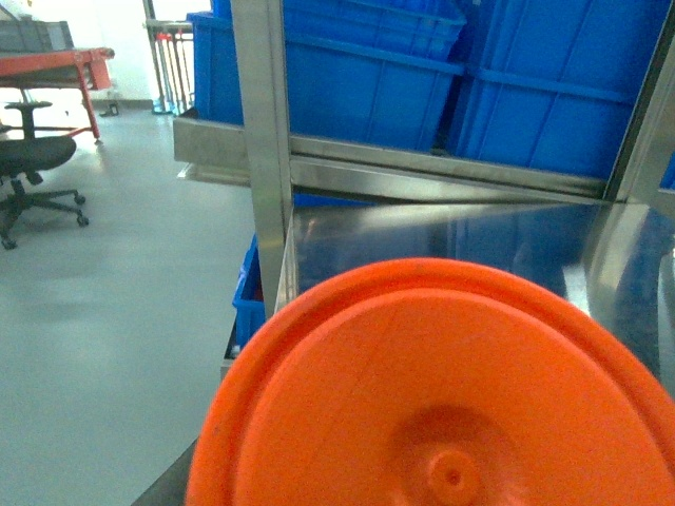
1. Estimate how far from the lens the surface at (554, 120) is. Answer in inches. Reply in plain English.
Approximately 29.2 inches.
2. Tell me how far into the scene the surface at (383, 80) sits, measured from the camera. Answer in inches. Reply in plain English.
Somewhere near 29.5 inches.
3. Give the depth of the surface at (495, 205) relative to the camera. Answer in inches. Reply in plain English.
28.5 inches, roughly.
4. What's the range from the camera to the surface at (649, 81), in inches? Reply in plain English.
I'd say 25.7 inches.
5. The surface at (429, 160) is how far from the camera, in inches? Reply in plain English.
Somewhere near 29.1 inches.
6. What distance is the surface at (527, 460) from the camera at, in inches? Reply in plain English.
Somewhere near 2.9 inches.
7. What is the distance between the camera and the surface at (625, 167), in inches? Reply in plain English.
Its depth is about 28.0 inches.
